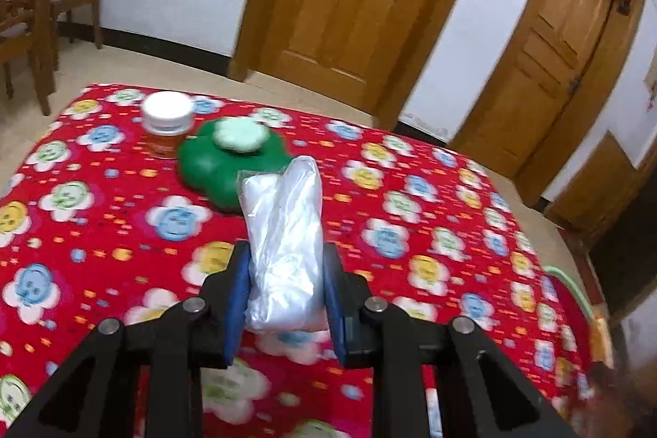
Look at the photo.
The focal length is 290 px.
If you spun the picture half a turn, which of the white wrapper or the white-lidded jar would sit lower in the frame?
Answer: The white-lidded jar
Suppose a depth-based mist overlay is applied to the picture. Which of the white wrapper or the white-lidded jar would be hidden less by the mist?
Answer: The white wrapper
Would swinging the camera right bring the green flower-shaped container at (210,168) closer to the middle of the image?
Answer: No
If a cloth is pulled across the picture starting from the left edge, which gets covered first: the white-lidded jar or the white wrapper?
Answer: The white-lidded jar
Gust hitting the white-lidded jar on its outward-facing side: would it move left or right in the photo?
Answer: Right
